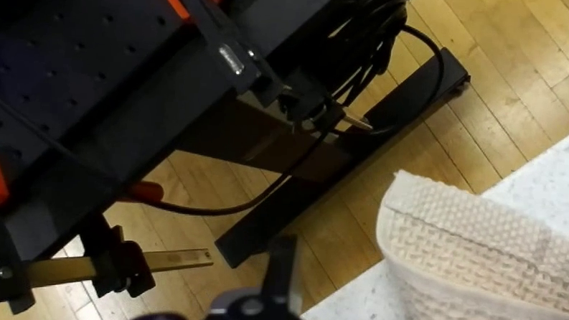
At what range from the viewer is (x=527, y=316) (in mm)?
169

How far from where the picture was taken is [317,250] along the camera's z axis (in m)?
1.107

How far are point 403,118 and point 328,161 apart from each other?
19.3 cm

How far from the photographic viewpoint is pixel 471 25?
1.041 m

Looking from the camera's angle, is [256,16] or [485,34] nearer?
[256,16]

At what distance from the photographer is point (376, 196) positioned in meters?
1.075

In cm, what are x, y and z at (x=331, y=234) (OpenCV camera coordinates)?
(10.0, 15.8, 110.0)

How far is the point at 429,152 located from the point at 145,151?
80.3cm

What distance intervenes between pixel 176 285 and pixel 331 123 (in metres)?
0.940

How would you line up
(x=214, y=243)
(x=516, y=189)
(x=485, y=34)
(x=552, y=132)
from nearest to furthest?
(x=516, y=189) → (x=552, y=132) → (x=485, y=34) → (x=214, y=243)

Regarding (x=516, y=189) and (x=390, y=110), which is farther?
(x=390, y=110)

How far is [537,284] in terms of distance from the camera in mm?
191

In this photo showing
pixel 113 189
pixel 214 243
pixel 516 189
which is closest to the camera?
pixel 516 189

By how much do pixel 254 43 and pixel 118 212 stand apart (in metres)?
1.053

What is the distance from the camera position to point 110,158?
1.141 feet

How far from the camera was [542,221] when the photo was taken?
19.6cm

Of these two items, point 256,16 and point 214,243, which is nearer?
point 256,16

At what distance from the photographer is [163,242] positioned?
1.236 meters

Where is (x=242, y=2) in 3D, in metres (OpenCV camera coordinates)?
(-0.024, -0.094, 0.327)

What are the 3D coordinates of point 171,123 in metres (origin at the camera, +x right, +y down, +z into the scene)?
(-0.069, -0.022, 0.336)

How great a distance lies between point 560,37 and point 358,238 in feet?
1.842

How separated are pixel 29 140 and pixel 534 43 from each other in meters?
0.935

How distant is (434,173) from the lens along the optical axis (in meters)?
1.038
